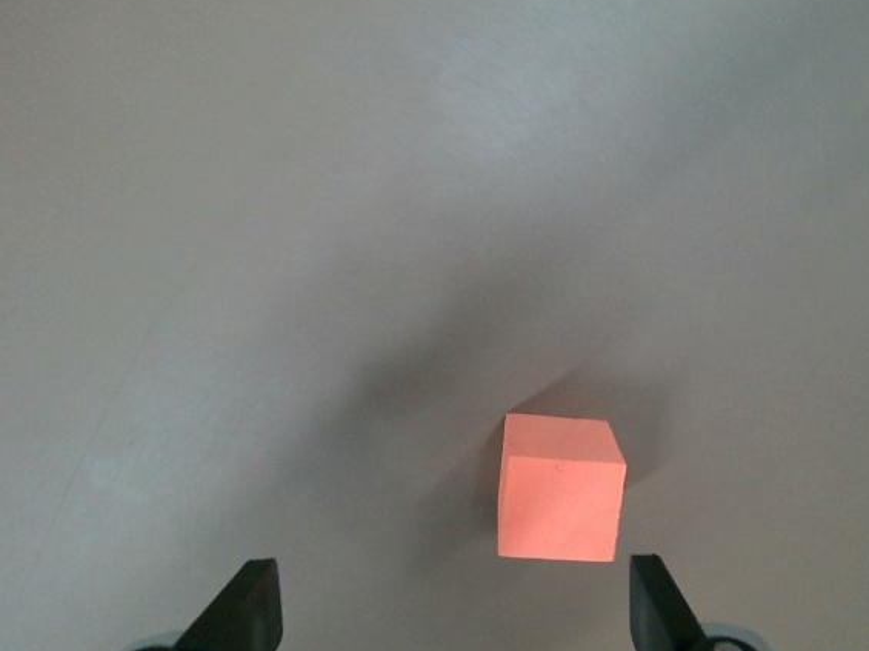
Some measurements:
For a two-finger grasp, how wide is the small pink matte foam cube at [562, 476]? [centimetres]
6.4 centimetres.

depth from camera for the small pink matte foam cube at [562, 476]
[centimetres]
31.3 centimetres.

